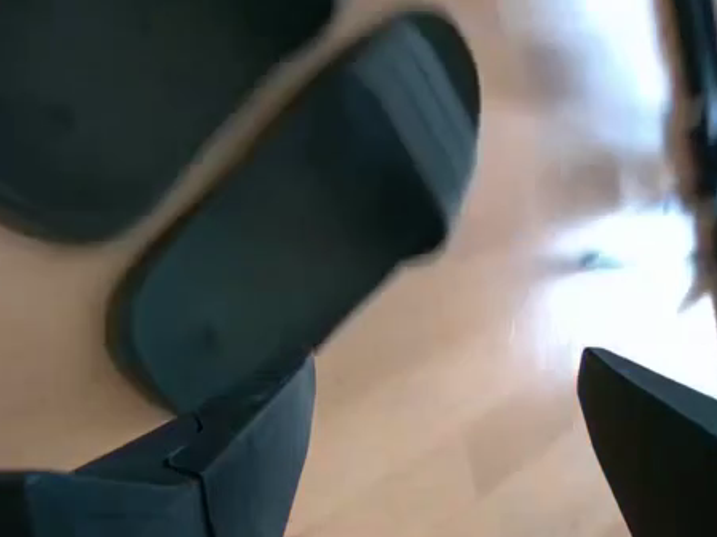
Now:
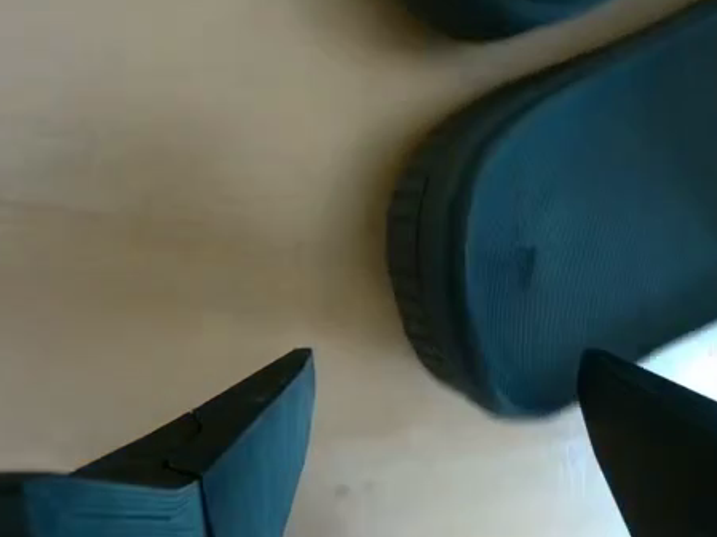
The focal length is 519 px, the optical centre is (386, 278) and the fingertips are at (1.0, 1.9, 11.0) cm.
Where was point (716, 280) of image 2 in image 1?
[348, 276]
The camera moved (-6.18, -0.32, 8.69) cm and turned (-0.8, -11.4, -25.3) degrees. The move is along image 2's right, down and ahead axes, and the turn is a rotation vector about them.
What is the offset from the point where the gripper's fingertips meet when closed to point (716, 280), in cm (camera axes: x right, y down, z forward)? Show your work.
Same point in image 1: (348, 276)
Lens distortion: small
Without the rotation = (348, 276) rotated by (0.8, 11.4, 25.3) degrees = (454, 275)
Disparity in x = 454 - 716 = -262 px
Pixels from centre = 454 - 386 = 68 px
Depth = (focal length * move right - pixels from centre * move ahead) / disparity = (519 * (-6.18) - 68 * 8.69) / (-262) = (-3207.42 - 590.92) / (-262) = -3798.34 / (-262) = 14.5 cm
Right of the camera = (x - centre x) * depth / focal length = (716 - 386) * 14.5 / 519 = 9.2 cm
Down from the camera = (y - centre y) * depth / focal length = (280 - 278) * 14.5 / 519 = 0.1 cm
From the fingertips = (right, down, depth) - fingertips = (9.2, 0.1, 14.5) - (1.0, 1.9, 11.0) = (8.2, -1.8, 3.5) cm
Between the fingers? no
